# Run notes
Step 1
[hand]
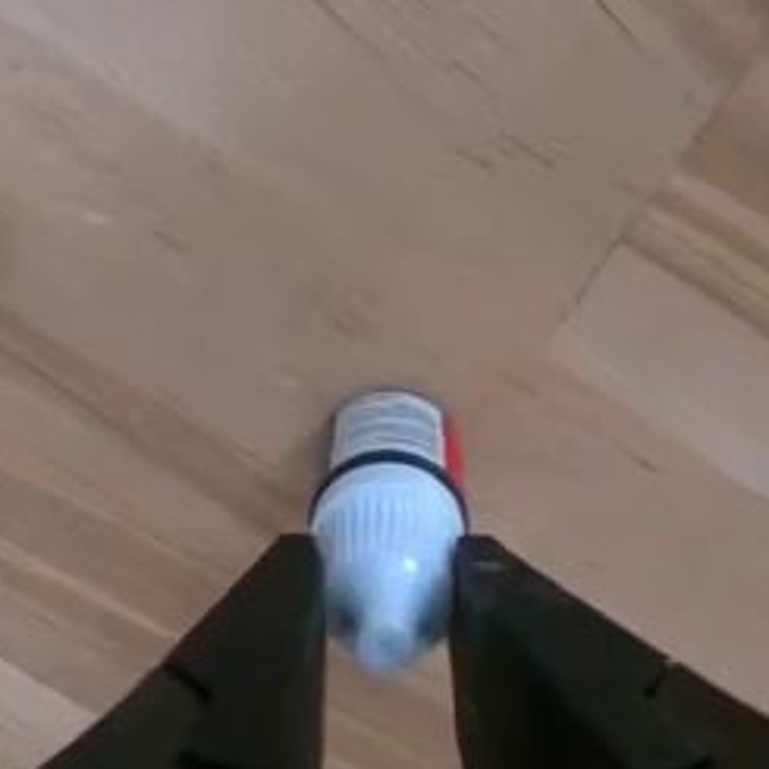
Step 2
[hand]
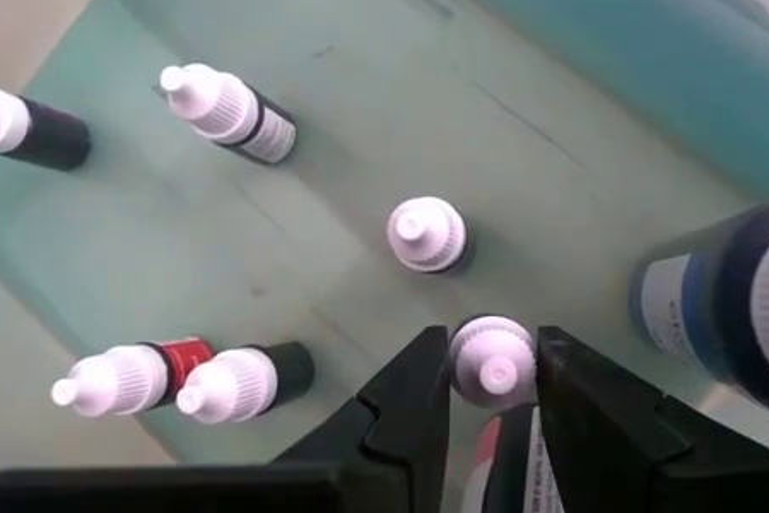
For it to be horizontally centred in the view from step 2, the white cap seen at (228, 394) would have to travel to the right.
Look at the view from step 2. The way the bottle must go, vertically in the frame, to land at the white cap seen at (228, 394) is down.
